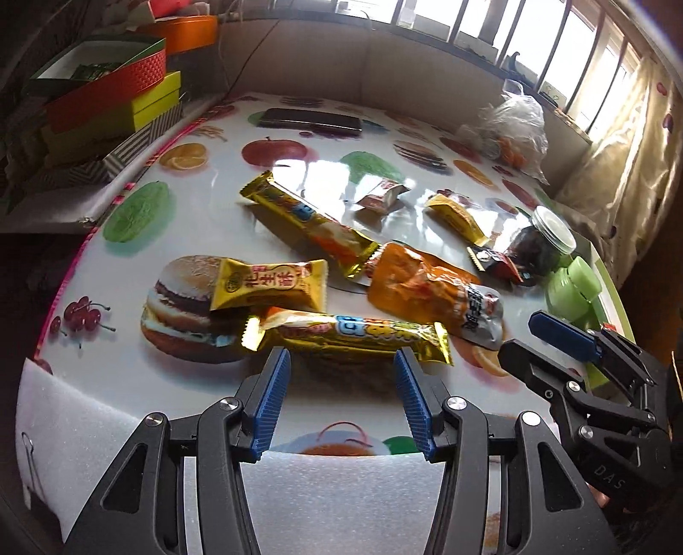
From the camera, how far is the counter at [205, 221] (millimetres)? Roughly is fine. Say it as you would aloud.
two hundred three millimetres
Which sits in front relative to the camera, the crumpled orange pouch at [418, 285] or the long gold bar at [354, 335]?
the long gold bar
Where along the depth axis is the point at [436, 438], counting from the camera (millimetres)? Roughly is fine. Say it as you would aloud.
sixty-six millimetres
Depth reading at the yellow pillow pack at [265, 281] (millimetres)? Roughly is fine. Say it as you would aloud.
one hundred fifty-nine millimetres
